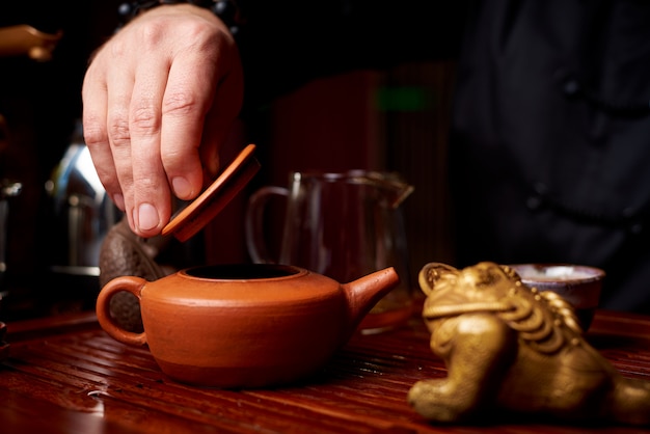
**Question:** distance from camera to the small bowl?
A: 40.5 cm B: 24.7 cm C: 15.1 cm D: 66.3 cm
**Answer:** D

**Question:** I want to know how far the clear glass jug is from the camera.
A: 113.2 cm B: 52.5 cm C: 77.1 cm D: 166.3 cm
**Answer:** C

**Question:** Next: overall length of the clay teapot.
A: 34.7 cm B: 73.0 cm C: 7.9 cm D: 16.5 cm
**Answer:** D

